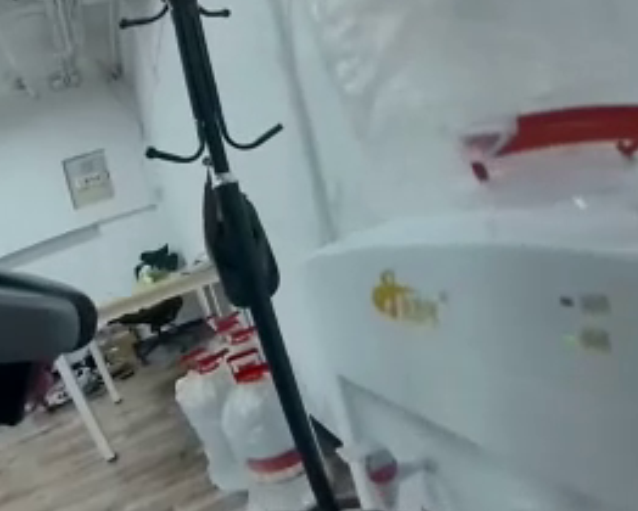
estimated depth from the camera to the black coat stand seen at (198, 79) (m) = 0.70
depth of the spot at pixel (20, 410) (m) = 0.14
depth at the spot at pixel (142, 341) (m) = 3.52
